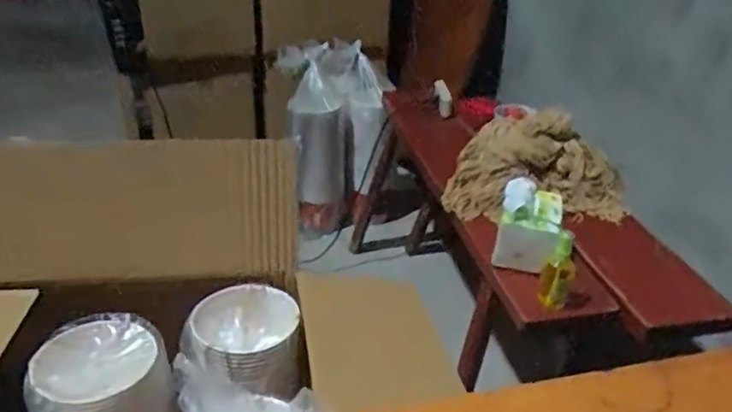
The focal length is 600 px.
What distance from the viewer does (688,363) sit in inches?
19.78

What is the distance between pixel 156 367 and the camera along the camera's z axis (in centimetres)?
82.0

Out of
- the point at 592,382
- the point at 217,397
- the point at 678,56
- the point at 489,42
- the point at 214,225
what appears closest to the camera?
the point at 592,382

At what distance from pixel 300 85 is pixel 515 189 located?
95.5 centimetres

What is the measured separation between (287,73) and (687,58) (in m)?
1.033

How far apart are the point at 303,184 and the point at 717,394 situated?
1.685 meters

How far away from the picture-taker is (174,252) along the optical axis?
1.055 m

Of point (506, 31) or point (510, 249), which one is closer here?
point (510, 249)

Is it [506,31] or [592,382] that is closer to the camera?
[592,382]

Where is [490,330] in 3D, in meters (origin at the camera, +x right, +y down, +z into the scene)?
(0.209, 0.209, 1.000)

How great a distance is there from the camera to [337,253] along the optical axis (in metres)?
1.844

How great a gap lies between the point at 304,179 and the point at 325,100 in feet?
1.259

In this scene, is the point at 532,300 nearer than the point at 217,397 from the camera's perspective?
No

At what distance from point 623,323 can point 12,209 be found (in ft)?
3.226

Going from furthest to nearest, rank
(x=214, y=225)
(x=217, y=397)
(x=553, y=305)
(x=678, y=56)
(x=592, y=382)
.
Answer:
(x=678, y=56)
(x=214, y=225)
(x=553, y=305)
(x=217, y=397)
(x=592, y=382)

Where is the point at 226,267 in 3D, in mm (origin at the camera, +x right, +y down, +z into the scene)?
(-253, 111, 1080)

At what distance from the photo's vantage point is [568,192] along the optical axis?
1.145m

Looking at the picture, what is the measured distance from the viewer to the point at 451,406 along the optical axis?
0.474 metres

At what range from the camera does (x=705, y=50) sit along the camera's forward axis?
1214mm

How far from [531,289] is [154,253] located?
0.644 meters

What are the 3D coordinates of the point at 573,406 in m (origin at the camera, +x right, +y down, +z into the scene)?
(0.163, 0.158, 0.470)

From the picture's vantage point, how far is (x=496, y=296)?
40.19 inches

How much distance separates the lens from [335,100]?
1.760 metres
